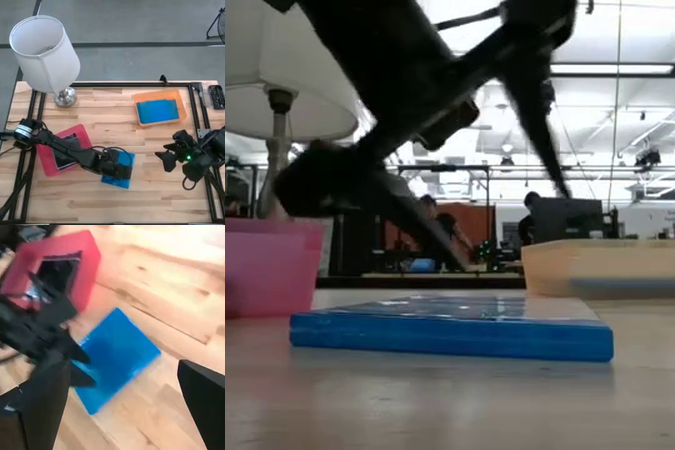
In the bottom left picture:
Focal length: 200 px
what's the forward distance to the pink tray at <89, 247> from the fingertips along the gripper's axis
40.8 cm
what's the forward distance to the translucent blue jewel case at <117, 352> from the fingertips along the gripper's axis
26.5 cm
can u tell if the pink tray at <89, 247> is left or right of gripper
left
